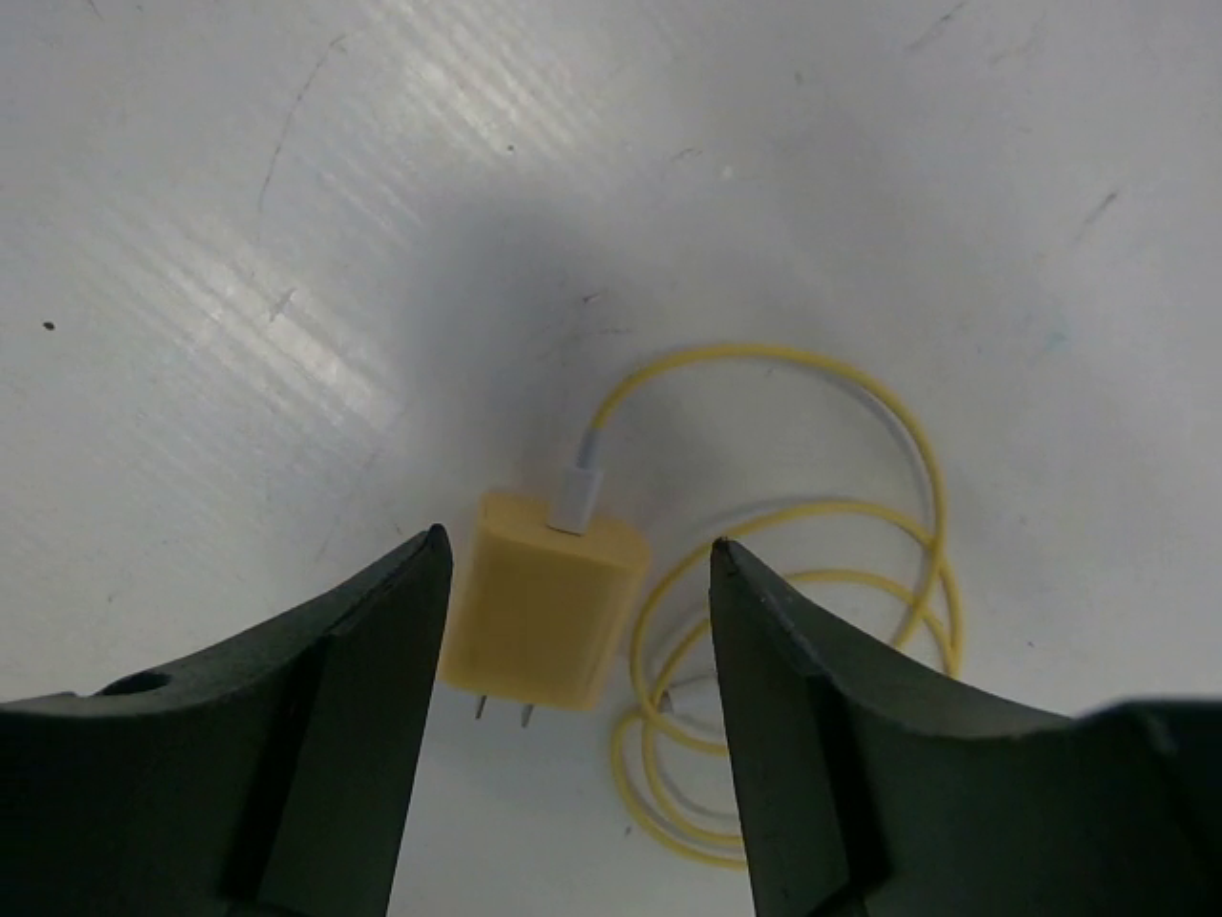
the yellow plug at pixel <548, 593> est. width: 4.1 centimetres.
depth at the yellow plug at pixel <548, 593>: 17.6 centimetres.
